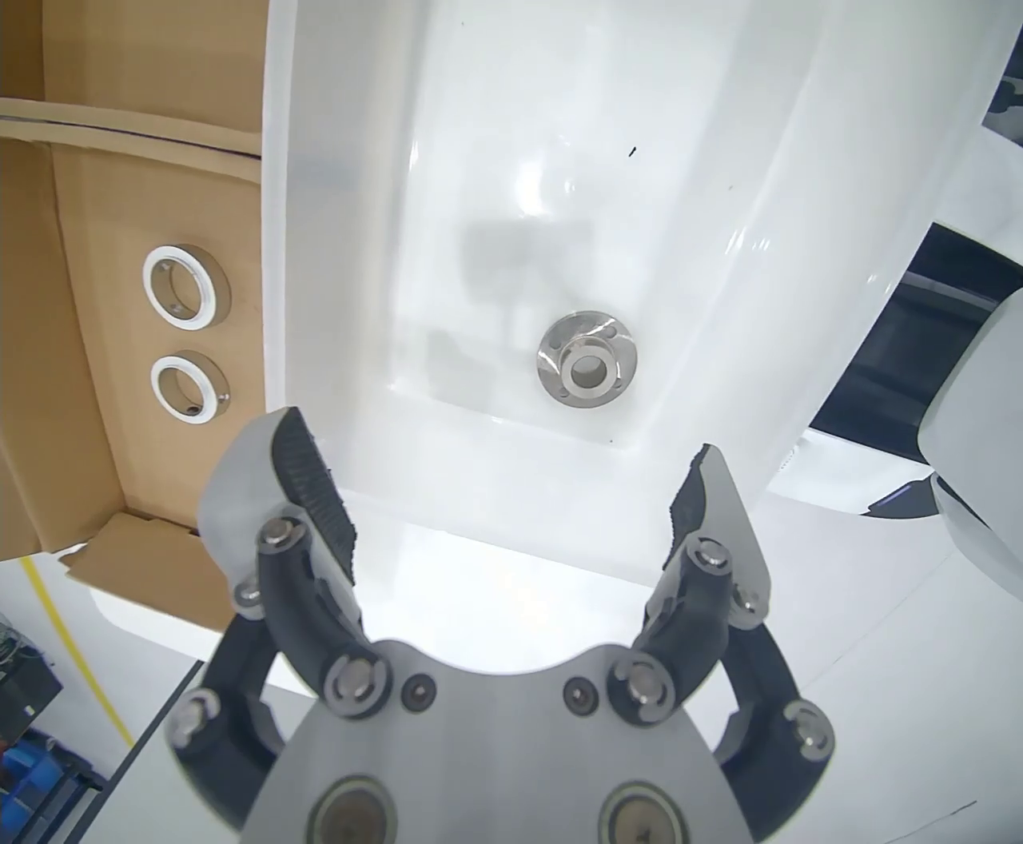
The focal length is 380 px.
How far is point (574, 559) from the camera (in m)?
0.298
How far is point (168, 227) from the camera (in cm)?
21.3
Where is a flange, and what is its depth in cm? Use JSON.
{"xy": [560, 352], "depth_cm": 21.2}
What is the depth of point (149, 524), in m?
0.322
